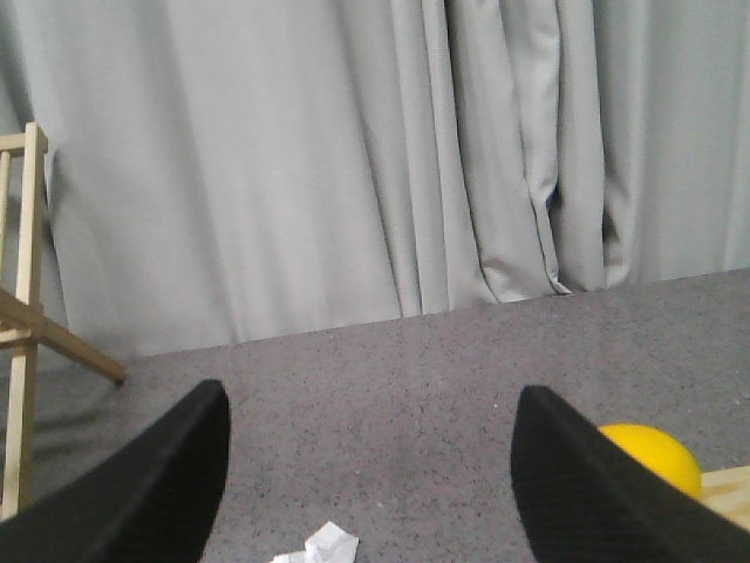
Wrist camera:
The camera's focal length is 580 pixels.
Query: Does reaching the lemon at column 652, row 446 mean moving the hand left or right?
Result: Right.
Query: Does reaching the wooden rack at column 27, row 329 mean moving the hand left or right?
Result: Left.
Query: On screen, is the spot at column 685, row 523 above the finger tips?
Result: No.
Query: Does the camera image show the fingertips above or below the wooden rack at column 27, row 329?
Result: Below.
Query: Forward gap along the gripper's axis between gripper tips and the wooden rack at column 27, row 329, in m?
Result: 0.285 metres.
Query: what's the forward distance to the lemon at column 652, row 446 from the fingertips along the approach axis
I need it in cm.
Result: 17.4 centimetres.
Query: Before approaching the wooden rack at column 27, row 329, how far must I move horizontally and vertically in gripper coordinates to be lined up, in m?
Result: Left by 0.249 metres and down by 0.125 metres.
